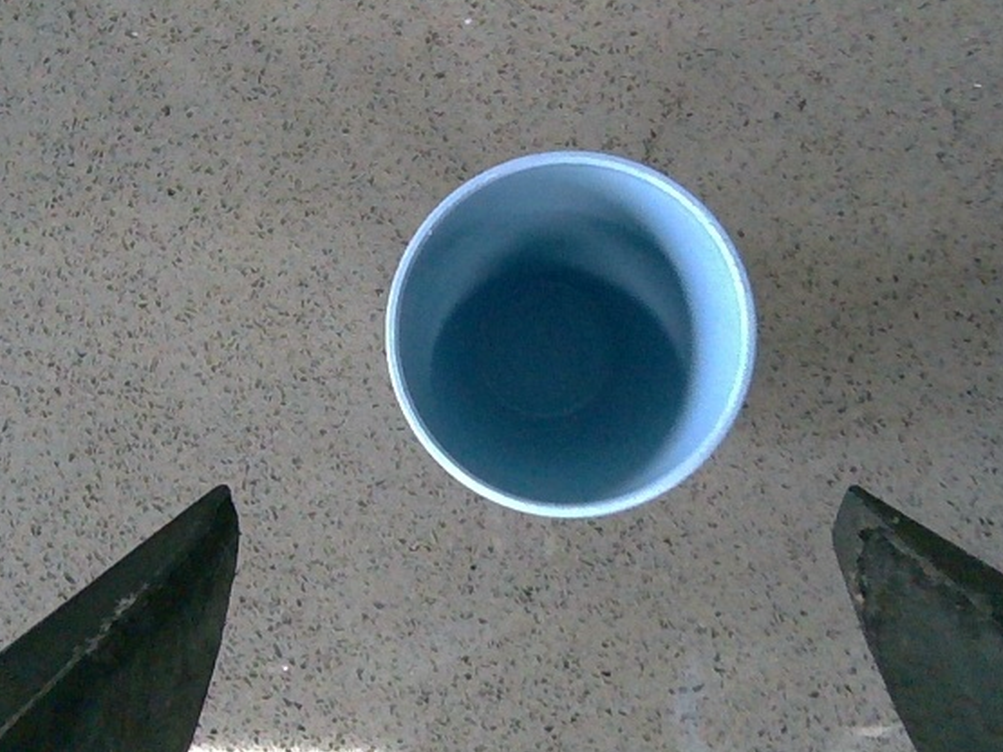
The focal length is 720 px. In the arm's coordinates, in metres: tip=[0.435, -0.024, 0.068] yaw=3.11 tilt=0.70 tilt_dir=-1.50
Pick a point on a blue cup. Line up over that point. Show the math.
Blue cup: at (571, 319)
Spot straight below the gripper: (519, 506)
Offset right in the image ≈ 0.019 m
Offset up in the image ≈ 0.063 m
Image right, in the arm's axes = (cos(yaw), sin(yaw)) = (cos(3.11), sin(3.11)) = (-1.000, 0.032)
Image up, in the arm's axes = (-sin(yaw), cos(yaw)) = (-0.032, -1.000)
Move = offset right × image right + offset up × image up = 0.019 × (-1.000, 0.032) + 0.063 × (-0.032, -1.000) = (-0.021, -0.062) m
New position = tip + move = (0.435, -0.024) + (-0.021, -0.062) = (0.414, -0.086) m
Distance to move = √((-0.021)² + (-0.062)²) = 0.065 m
Lined up already (within 0.02 m)? 0.065 ≥ 0.02, so no
